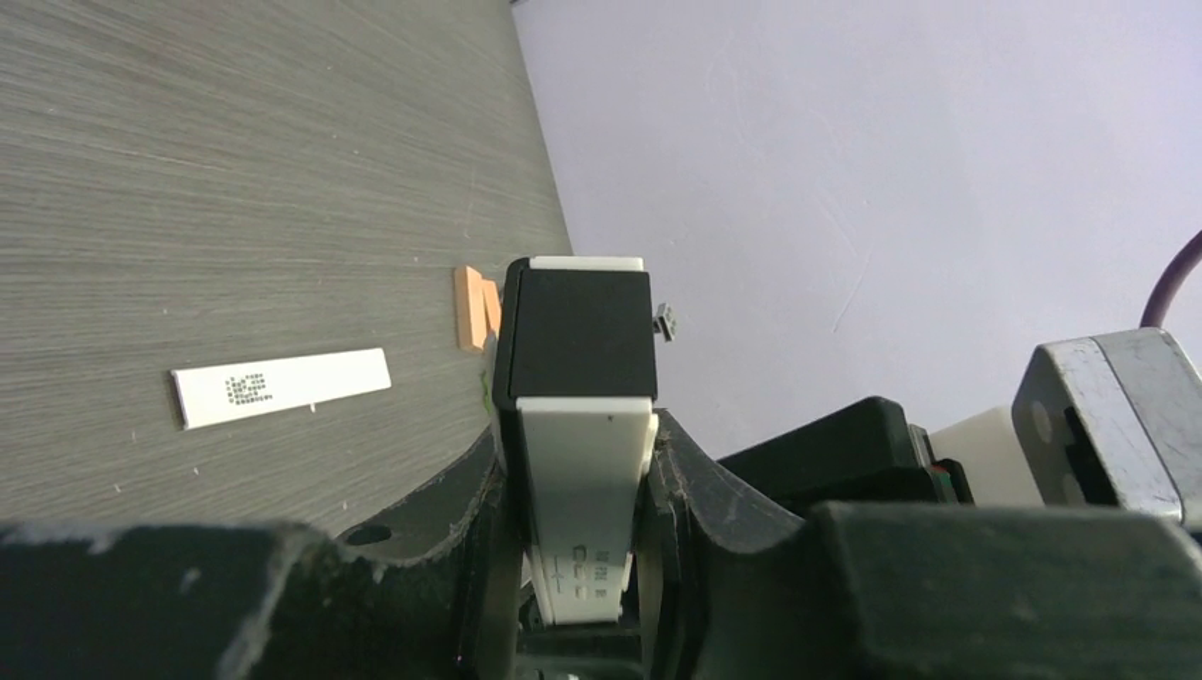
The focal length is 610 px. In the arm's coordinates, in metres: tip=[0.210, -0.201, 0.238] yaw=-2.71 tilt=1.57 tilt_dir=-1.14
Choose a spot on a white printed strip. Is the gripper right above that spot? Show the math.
White printed strip: at (236, 390)
Spot straight below the gripper: (26, 562)
Gap right in the image ≈ 0.039 m
Gap up in the image ≈ 0.101 m
Image right, in the arm's axes = (cos(yaw), sin(yaw)) = (cos(-2.71), sin(-2.71)) = (-0.908, -0.418)
Image up, in the arm's axes = (-sin(yaw), cos(yaw)) = (0.418, -0.908)
Move = gap right × image right + gap up × image up = 0.039 × (-0.908, -0.418) + 0.101 × (0.418, -0.908) = (0.007, -0.108) m
Target = tip + move = (0.210, -0.201) + (0.007, -0.108) = (0.217, -0.309) m
Length of the move = √(0.007² + (-0.108)²) = 0.108 m
Lined up (within 0.02 m)? 0.108 ≥ 0.02, so no
